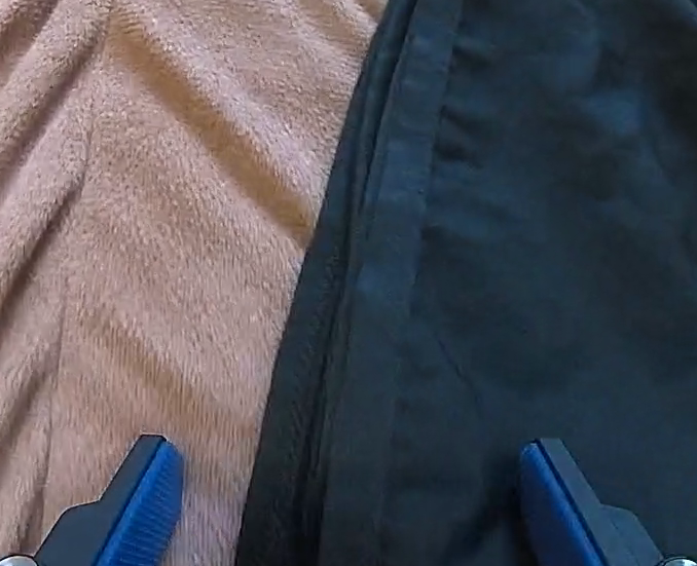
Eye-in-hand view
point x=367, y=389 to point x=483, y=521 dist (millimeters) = 36
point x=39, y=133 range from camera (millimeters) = 121
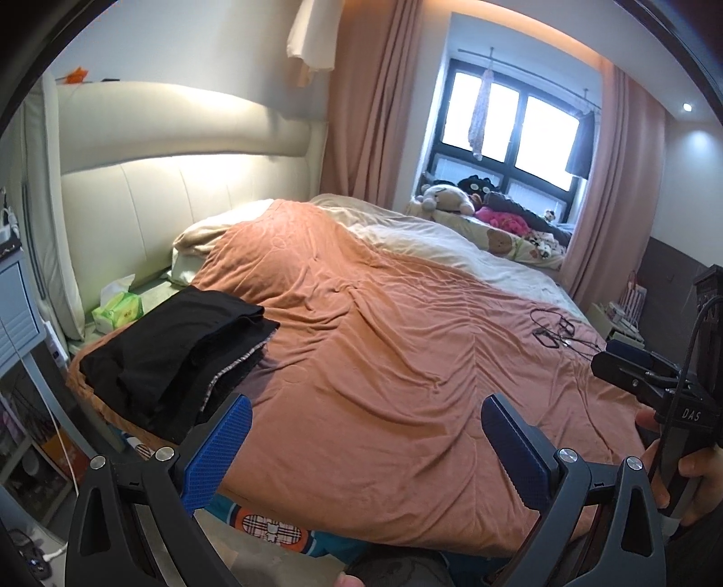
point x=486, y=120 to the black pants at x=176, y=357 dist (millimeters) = 2286
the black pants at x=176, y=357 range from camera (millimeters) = 298
